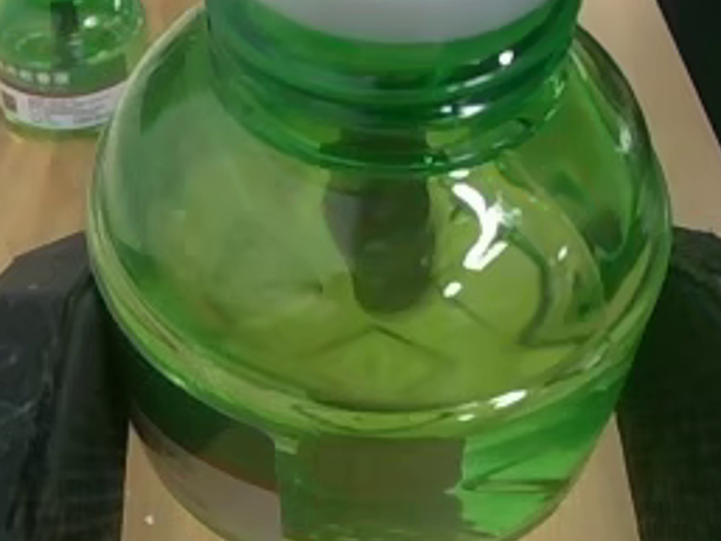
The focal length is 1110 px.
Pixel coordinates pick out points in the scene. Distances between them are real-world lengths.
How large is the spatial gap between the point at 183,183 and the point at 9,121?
242 mm

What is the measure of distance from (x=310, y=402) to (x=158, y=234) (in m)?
0.015

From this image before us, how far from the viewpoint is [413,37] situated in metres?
0.062

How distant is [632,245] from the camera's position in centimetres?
7.8

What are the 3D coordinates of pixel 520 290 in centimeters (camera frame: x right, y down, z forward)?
(1.0, 0.1, 7.5)

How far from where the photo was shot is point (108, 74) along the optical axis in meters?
0.290

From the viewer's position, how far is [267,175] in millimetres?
72

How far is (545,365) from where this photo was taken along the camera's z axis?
3.01 inches

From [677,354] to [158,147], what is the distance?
40 millimetres

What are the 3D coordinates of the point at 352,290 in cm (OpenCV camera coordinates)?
(-0.1, 0.1, 7.3)

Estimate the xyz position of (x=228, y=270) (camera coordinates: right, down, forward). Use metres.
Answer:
(-0.009, 0.000, 0.074)

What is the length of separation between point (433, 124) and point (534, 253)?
0.041ft

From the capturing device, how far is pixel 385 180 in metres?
0.070

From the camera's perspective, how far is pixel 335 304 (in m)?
0.073

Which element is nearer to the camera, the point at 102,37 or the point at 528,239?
the point at 528,239

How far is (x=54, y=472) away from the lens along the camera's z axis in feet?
0.214

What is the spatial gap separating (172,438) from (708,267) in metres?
0.040

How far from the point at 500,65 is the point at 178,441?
36 mm

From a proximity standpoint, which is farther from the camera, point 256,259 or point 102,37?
point 102,37

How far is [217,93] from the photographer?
2.86 inches
